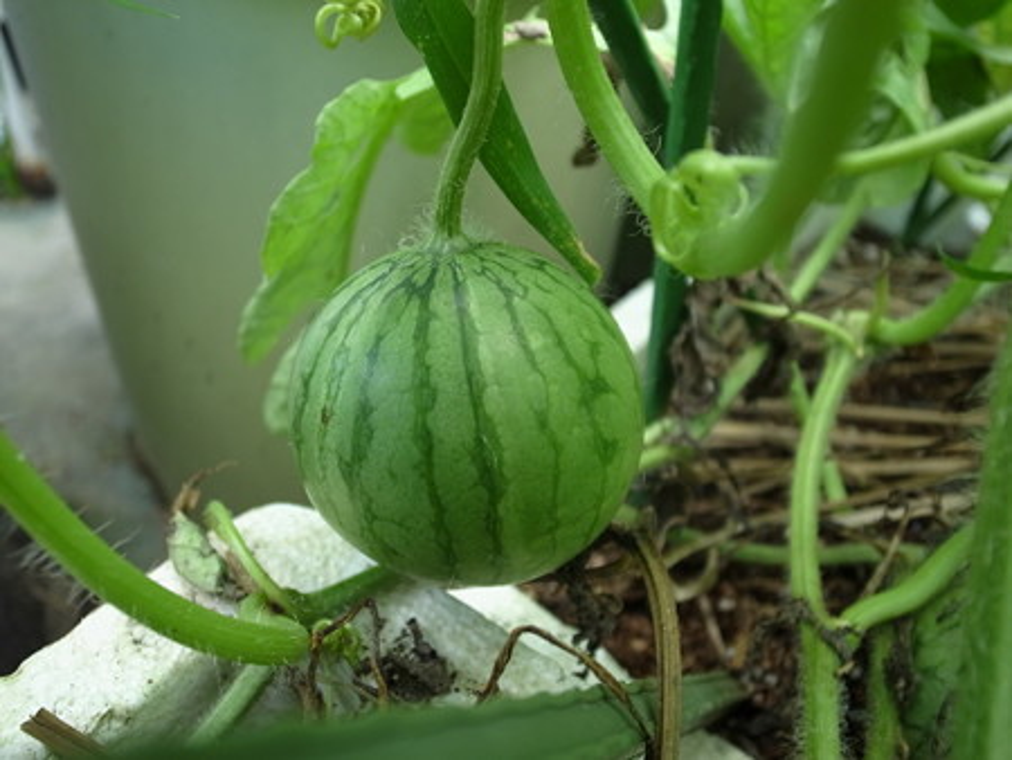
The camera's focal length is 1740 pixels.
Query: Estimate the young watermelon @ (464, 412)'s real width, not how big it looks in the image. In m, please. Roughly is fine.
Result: 0.08m
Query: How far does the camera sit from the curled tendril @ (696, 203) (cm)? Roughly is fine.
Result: 38cm
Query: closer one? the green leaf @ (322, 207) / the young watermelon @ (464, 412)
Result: The young watermelon
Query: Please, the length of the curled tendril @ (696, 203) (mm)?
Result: 24mm
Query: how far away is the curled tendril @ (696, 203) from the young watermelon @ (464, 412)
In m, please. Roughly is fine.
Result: 0.07m
